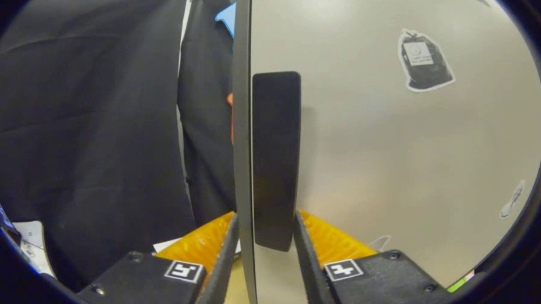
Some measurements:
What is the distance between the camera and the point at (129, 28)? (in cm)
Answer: 54.1 cm
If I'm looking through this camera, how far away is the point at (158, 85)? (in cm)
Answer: 76.1 cm
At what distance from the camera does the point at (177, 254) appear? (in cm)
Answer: 7.7 cm
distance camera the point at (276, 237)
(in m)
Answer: 0.143 m
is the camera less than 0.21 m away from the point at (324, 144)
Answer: yes
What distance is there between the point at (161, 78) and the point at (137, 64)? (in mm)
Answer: 155 mm
